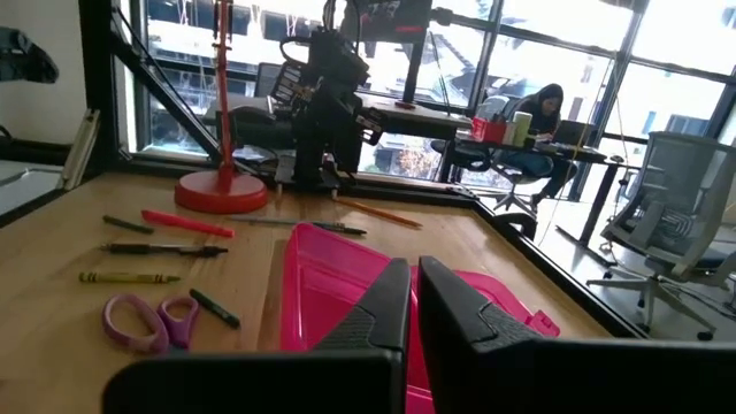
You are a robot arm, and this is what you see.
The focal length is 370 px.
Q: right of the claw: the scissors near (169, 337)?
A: no
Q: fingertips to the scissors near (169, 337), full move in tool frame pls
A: left by 19.0 cm, down by 16.2 cm and forward by 16.7 cm
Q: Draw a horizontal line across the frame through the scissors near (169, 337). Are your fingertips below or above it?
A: above
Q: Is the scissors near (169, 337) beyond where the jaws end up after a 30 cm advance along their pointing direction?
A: no
